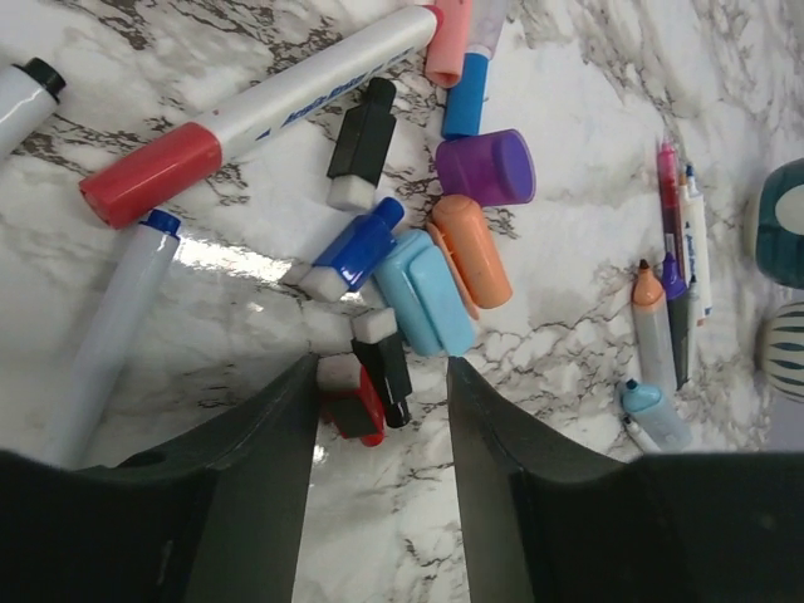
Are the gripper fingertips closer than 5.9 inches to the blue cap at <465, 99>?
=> Yes
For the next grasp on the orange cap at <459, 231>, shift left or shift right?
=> right
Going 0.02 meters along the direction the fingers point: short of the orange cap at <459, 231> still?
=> Yes
